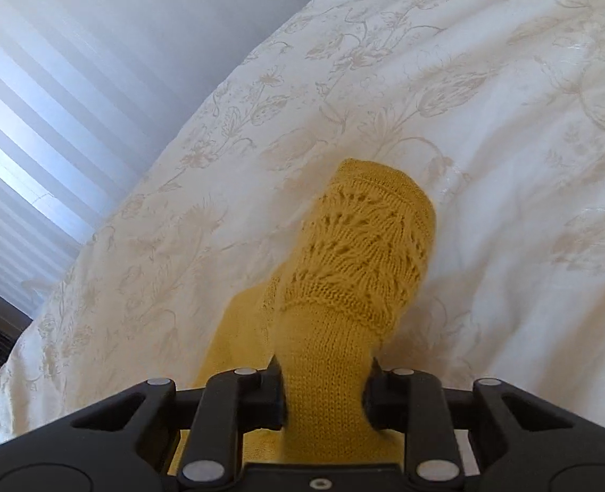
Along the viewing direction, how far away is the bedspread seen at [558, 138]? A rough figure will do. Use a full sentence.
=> The camera sees the bedspread seen at [558, 138] at a depth of 223 millimetres.
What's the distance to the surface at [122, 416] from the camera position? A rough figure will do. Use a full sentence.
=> Along the camera's viewing axis, the surface at [122, 416] is 77 millimetres out.
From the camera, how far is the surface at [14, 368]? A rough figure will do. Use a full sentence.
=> From where the picture was taken, the surface at [14, 368] is about 598 millimetres away.
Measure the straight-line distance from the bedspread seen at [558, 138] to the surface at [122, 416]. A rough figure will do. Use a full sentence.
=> The actual distance between the bedspread seen at [558, 138] and the surface at [122, 416] is close to 282 millimetres.
